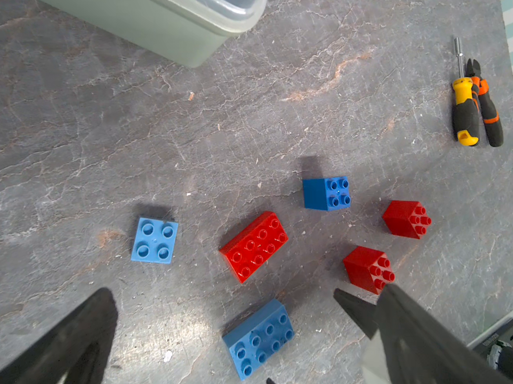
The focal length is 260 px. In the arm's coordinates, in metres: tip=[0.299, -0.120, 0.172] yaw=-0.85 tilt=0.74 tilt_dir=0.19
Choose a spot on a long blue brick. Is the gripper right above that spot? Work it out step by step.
Long blue brick: at (258, 337)
Where the gripper would land: (173, 244)
Offset right in the image ≈ 0.081 m
Offset up in the image ≈ -0.085 m
Image right, in the arm's axes = (cos(yaw), sin(yaw)) = (cos(-0.85), sin(-0.85)) = (0.660, -0.751)
Image up, in the arm's axes = (-sin(yaw), cos(yaw)) = (0.751, 0.660)
Move = offset right × image right + offset up × image up = 0.081 × (0.660, -0.751) + (-0.085) × (0.751, 0.660) = (-0.010, -0.117) m
Goal = tip + move = (0.299, -0.120) + (-0.010, -0.117) = (0.289, -0.237) m
Distance to move = √((-0.010)² + (-0.117)²) = 0.117 m
Lined up (within 0.02 m)? 0.117 ≥ 0.02, so no
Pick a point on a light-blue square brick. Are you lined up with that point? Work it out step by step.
Light-blue square brick: at (155, 241)
Where the gripper would land: (173, 244)
Offset right in the image ≈ -0.014 m
Offset up in the image ≈ 0.003 m
Image right, in the arm's axes = (cos(yaw), sin(yaw)) = (cos(-0.85), sin(-0.85)) = (0.660, -0.751)
Image up, in the arm's axes = (-sin(yaw), cos(yaw)) = (0.751, 0.660)
Move = offset right × image right + offset up × image up = -0.014 × (0.660, -0.751) + 0.003 × (0.751, 0.660) = (-0.007, 0.012) m
Goal = tip + move = (0.299, -0.120) + (-0.007, 0.012) = (0.292, -0.108) m
Distance to move = √((-0.007)² + 0.012²) = 0.014 m
Lined up (within 0.02 m)? 0.014 < 0.02, so yes
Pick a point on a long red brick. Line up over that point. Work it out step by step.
Long red brick: at (254, 246)
Where the gripper would land: (173, 244)
Offset right in the image ≈ 0.078 m
Offset up in the image ≈ -0.008 m
Image right, in the arm's axes = (cos(yaw), sin(yaw)) = (cos(-0.85), sin(-0.85)) = (0.660, -0.751)
Image up, in the arm's axes = (-sin(yaw), cos(yaw)) = (0.751, 0.660)
Move = offset right × image right + offset up × image up = 0.078 × (0.660, -0.751) + (-0.008) × (0.751, 0.660) = (0.045, -0.064) m
Goal = tip + move = (0.299, -0.120) + (0.045, -0.064) = (0.344, -0.184) m
Distance to move = √(0.045² + (-0.064)²) = 0.078 m
Lined up before the move (within 0.02 m)? 0.078 ≥ 0.02, so no
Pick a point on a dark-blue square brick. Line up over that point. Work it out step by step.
Dark-blue square brick: at (327, 193)
Where the gripper would land: (173, 244)
Offset right in the image ≈ 0.154 m
Offset up in the image ≈ 0.040 m
Image right, in the arm's axes = (cos(yaw), sin(yaw)) = (cos(-0.85), sin(-0.85)) = (0.660, -0.751)
Image up, in the arm's axes = (-sin(yaw), cos(yaw)) = (0.751, 0.660)
Move = offset right × image right + offset up × image up = 0.154 × (0.660, -0.751) + 0.040 × (0.751, 0.660) = (0.132, -0.089) m
Goal = tip + move = (0.299, -0.120) + (0.132, -0.089) = (0.431, -0.209) m
Distance to move = √(0.132² + (-0.089)²) = 0.159 m
Lined up before the move (within 0.02 m)? 0.159 ≥ 0.02, so no
